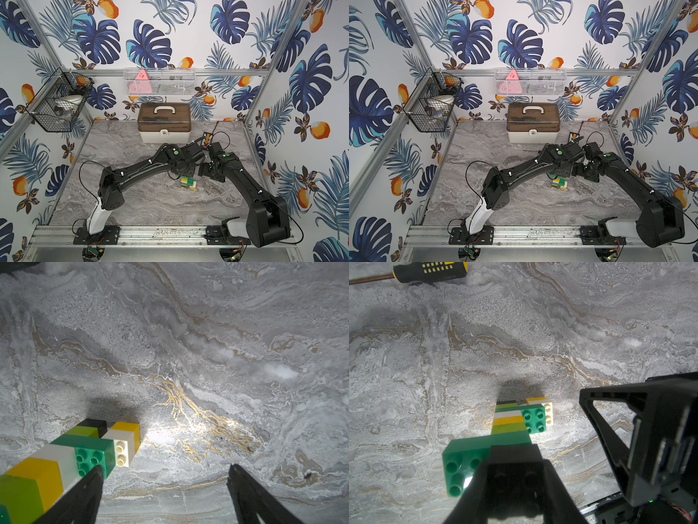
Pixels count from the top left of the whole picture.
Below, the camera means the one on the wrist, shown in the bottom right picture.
Input: Less than 100 millimetres between the lens and the worktop located at [400, 375]? (Y/N)
Output: N
Input: Pick the nearer of the point at [642, 347] and the point at [435, 301]. Use a full sentence.
Output: Looking at the point at [642, 347] and the point at [435, 301], what sits nearer the lens is the point at [435, 301].
Input: What's the distance to the point at [379, 507] from the camera position (mm)? Use a full sentence.
Output: In camera coordinates, the point at [379, 507] has a depth of 231 millimetres.
Input: Taking depth into account, what's the distance between the point at [435, 301] and the worktop located at [400, 375] (mm)? Use a full sentence.
Output: Going straight from the point at [435, 301] to the worktop located at [400, 375] covers 110 millimetres.
Input: What depth does the camera see the point at [661, 357] at (mm)? Use a full sentence.
Output: The scene depth at the point at [661, 357] is 252 millimetres.
Input: Between the point at [482, 502] and the point at [621, 295], which is further from where the shot was taken? Use a full sentence.
Output: Comparing the point at [621, 295] with the point at [482, 502], the object at greater depth is the point at [621, 295].
